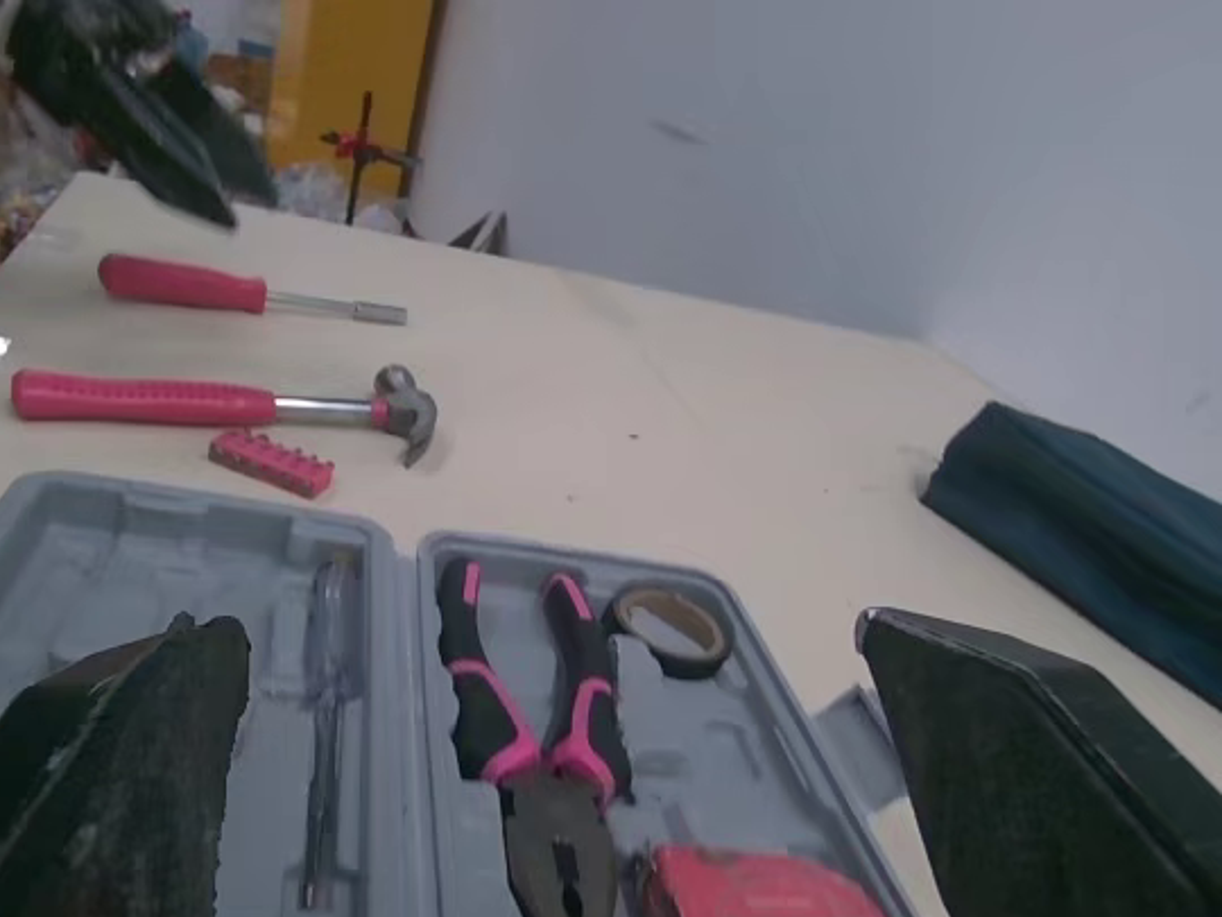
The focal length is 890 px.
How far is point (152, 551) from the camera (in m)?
0.282
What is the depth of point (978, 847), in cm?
7.8
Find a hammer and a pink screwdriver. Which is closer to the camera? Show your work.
Hammer: pixel (399, 408), depth ≈ 40.9 cm
Pink screwdriver: pixel (127, 277), depth ≈ 46.6 cm
Comparison: 40.9 < 46.6
Closer to the camera: hammer
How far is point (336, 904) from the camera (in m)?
0.190
